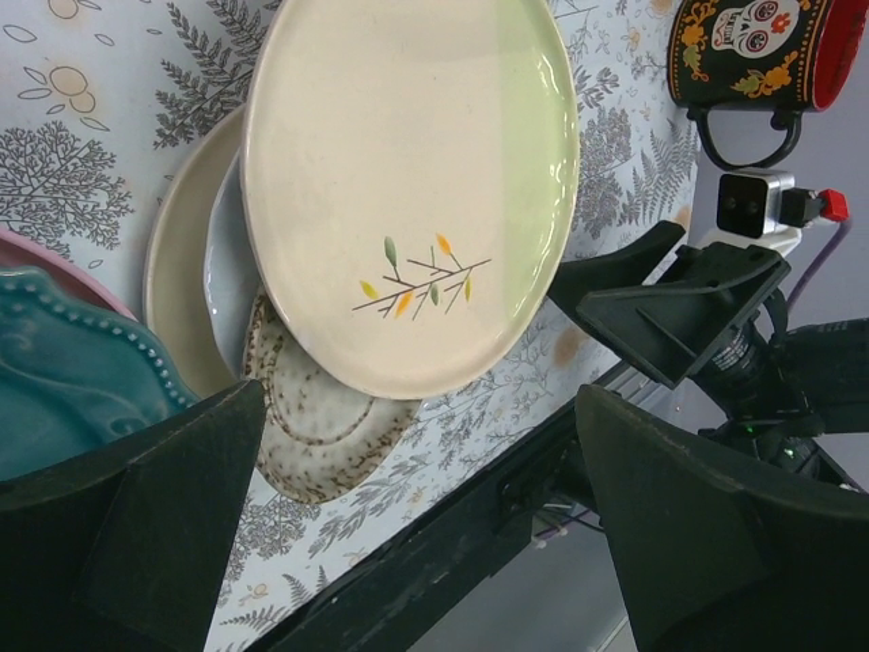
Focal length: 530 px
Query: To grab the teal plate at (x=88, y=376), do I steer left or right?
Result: Left.
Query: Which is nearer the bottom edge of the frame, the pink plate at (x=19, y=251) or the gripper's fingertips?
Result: The gripper's fingertips.
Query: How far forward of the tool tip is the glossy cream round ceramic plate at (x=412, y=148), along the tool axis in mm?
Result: Around 128 mm.
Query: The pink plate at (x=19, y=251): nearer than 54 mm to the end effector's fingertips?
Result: No.
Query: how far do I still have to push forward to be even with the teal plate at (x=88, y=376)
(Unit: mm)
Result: Around 16 mm.
